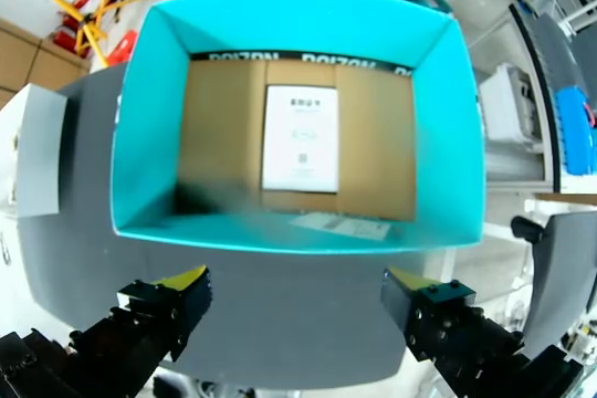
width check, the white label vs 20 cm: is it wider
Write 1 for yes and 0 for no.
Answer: 0
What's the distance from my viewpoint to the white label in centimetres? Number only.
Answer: 34.7
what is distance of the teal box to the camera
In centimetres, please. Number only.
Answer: 21.6
